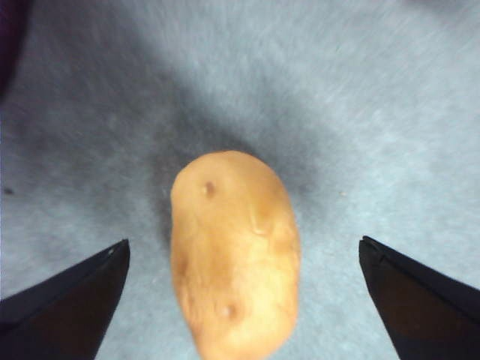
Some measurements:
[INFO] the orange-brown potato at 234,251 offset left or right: 4 millimetres to the left
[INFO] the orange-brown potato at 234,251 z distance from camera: 133 millimetres
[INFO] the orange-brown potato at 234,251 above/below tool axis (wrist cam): 1 millimetre down
